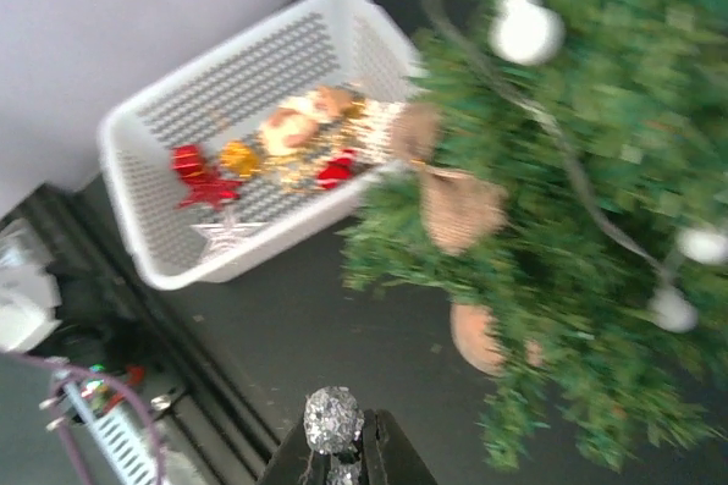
If objects are stored in an array ordered by image column, with index 0 at the left, which gets the last index: the silver glitter bead ornament at x=332, y=413 or the white ball at x=705, y=247?
[a] the white ball [b] the silver glitter bead ornament
-> a
Someone named the side of the silver glitter bead ornament at x=332, y=413 that the white ball at x=705, y=247 is on and got it wrong. Which side did they name, left or right?
[a] left [b] right
-> a
Sweeping upward from the bottom border of the picture, would the white ball at x=705, y=247 be reached before the silver glitter bead ornament at x=332, y=413?
[a] yes [b] no
-> b
Suppose the silver glitter bead ornament at x=332, y=413 and the white ball at x=705, y=247 were shifted, keeping their distances from the camera, so it looked straight through both. Which would be in front, the white ball at x=705, y=247 or the silver glitter bead ornament at x=332, y=413?
[a] the silver glitter bead ornament [b] the white ball
-> a
